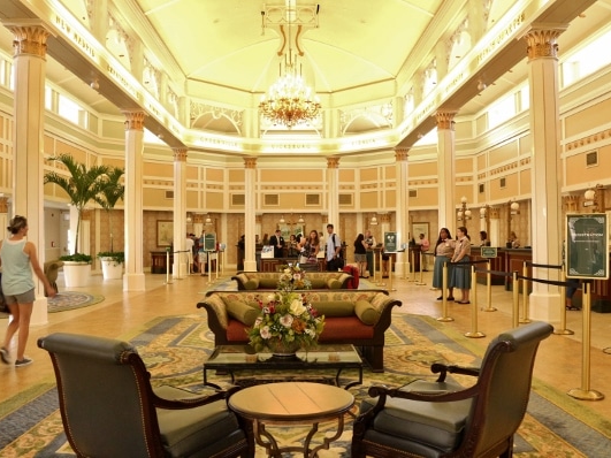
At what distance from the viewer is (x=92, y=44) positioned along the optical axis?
9908 mm

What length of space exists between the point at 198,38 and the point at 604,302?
41.5ft

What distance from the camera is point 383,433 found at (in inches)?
112

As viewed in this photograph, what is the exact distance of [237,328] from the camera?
18.8ft

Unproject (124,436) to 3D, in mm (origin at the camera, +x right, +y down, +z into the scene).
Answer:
(-841, 967, 2506)

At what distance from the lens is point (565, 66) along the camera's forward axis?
13.7 meters

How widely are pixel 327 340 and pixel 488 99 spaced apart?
51.0 ft

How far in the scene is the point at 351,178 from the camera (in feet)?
77.8

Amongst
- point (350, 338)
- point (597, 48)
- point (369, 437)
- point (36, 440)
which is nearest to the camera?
point (369, 437)

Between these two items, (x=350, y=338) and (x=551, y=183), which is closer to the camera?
(x=350, y=338)

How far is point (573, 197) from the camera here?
13337 mm

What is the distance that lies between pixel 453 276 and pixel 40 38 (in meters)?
8.31

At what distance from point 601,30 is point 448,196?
4947mm

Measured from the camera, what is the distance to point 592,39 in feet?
40.1

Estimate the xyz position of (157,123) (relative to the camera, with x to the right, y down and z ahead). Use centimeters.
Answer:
(-421, -299, 1527)

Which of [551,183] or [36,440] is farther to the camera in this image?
[551,183]

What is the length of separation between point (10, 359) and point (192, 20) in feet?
36.1

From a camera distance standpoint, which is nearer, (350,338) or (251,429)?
(251,429)

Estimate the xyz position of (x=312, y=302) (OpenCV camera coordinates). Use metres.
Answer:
(0.08, 0.86, 6.30)

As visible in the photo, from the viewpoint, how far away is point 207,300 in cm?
569

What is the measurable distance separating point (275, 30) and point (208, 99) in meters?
4.69

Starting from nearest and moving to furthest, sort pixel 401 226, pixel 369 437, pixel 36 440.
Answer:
pixel 369 437, pixel 36 440, pixel 401 226

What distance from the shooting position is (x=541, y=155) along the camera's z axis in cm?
822
